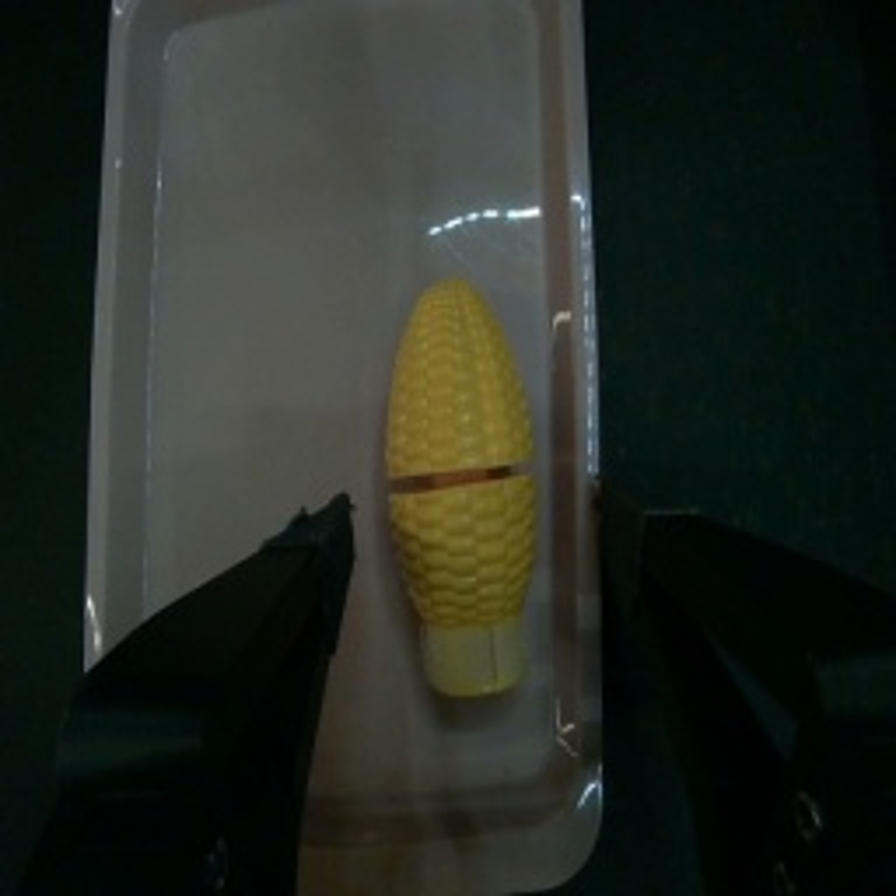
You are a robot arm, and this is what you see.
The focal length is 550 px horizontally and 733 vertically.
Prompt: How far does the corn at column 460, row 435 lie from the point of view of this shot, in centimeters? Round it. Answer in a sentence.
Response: The corn at column 460, row 435 sits 13cm from the camera.

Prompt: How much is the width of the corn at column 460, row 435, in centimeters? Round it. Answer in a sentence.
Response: The span of the corn at column 460, row 435 from edge to edge is 4cm.

